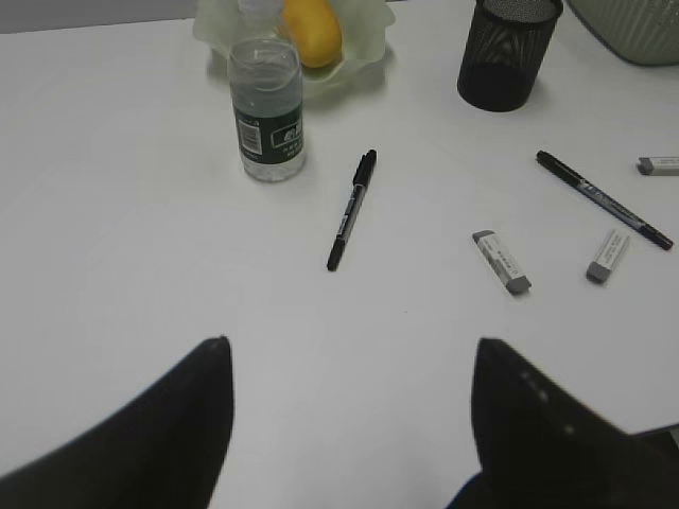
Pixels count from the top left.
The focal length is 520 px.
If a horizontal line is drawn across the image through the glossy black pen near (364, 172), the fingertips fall below it.
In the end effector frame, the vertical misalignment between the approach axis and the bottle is 5.0 centimetres up.
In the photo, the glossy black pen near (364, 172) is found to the right of the gripper.
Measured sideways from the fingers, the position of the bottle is 6.0 centimetres to the left.
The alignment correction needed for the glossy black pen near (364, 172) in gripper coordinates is 1.8 centimetres to the right and 4.3 centimetres down.
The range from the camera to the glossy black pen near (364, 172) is 47.8 centimetres.
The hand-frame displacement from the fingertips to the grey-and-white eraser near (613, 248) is 22.0 centimetres to the right, 9.1 centimetres down and 29.9 centimetres forward.
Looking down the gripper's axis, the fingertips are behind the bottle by 31.0 centimetres.
